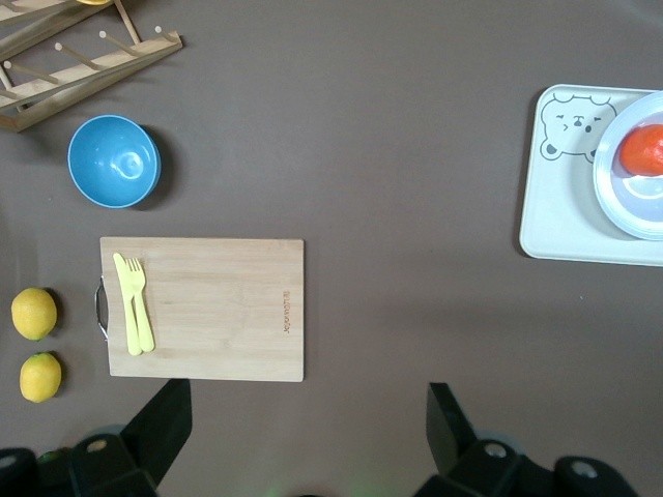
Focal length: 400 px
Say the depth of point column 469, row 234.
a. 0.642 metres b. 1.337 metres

a

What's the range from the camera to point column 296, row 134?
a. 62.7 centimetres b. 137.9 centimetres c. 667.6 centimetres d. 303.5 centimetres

a

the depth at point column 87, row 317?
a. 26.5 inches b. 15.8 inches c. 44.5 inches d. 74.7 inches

a

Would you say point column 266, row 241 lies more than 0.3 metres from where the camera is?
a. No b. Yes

b

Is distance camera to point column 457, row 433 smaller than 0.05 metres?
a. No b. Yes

a

